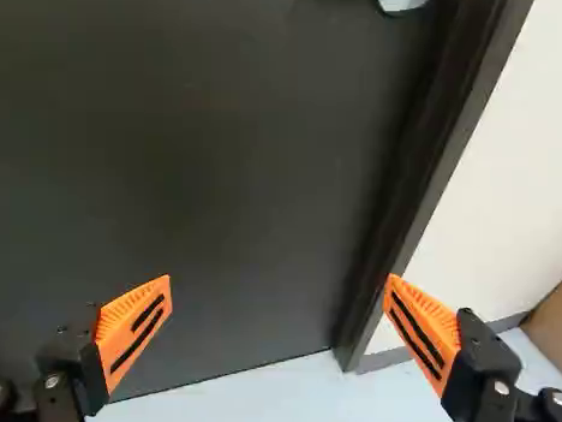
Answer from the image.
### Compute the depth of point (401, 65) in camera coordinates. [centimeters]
Maybe 42.0cm.

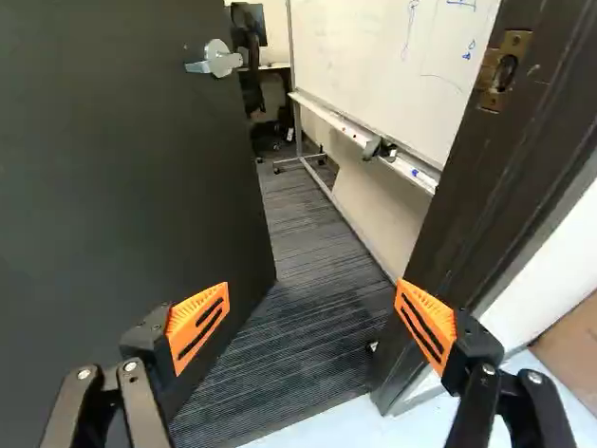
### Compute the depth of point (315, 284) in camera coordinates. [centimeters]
Maybe 123.1cm.

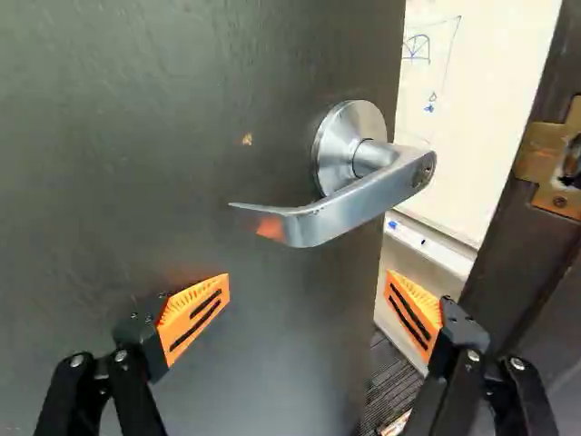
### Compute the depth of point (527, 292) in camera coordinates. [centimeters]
Maybe 16.1cm.

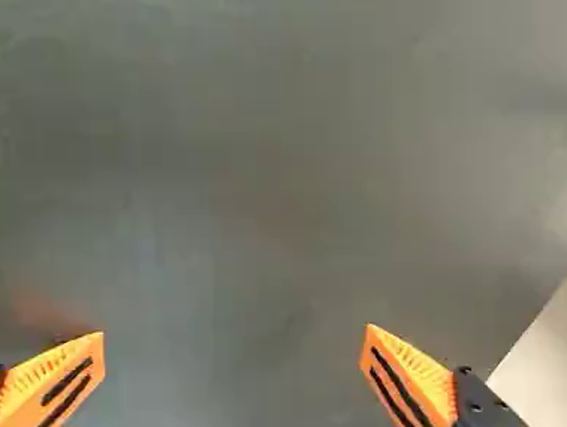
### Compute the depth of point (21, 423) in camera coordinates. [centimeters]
Maybe 10.3cm.

